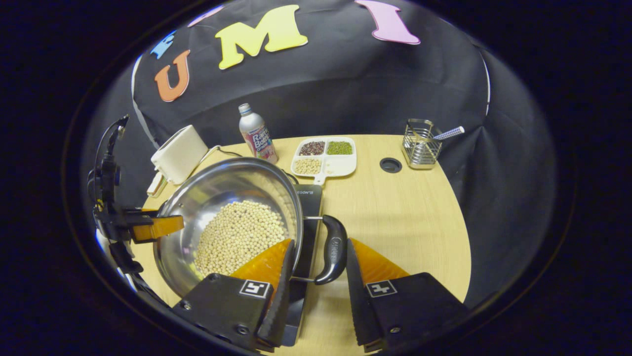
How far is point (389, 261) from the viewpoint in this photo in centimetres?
8.9

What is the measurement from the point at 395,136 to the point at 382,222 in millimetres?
297

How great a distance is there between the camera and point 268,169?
19.9 cm

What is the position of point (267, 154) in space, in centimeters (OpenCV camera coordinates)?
(-12.6, -8.1, 39.0)

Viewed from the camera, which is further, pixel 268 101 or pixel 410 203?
pixel 268 101

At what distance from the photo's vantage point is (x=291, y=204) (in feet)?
0.566

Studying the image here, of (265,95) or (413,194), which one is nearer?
(413,194)

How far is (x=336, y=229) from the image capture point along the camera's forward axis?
143mm

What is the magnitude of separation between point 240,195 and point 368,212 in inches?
8.74

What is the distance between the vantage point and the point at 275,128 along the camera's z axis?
22.67 inches

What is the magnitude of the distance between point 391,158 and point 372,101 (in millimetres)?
254

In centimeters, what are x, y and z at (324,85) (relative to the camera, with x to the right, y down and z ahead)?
(2.4, -34.6, 41.6)

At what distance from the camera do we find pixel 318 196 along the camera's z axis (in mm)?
257

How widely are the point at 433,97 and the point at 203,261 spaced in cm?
75.6

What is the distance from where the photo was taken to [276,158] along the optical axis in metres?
0.422

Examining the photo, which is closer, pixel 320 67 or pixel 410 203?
pixel 410 203

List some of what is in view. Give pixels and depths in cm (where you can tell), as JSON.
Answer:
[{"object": "wire holder", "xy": [419, 143]}, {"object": "pot", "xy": [222, 183], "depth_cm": 23.3}]

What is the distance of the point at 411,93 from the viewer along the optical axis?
0.362 m
